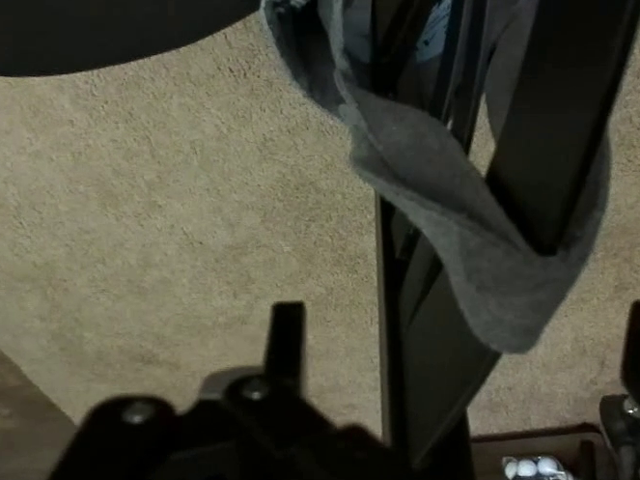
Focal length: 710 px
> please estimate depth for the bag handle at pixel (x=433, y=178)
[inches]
8.5 inches
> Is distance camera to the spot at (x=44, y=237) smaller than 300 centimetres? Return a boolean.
true
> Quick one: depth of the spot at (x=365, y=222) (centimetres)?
130.7 centimetres
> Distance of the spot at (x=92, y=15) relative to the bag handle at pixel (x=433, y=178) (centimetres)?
49.3 centimetres
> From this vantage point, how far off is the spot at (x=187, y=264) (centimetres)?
148.6 centimetres
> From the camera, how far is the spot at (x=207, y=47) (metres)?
1.166 metres
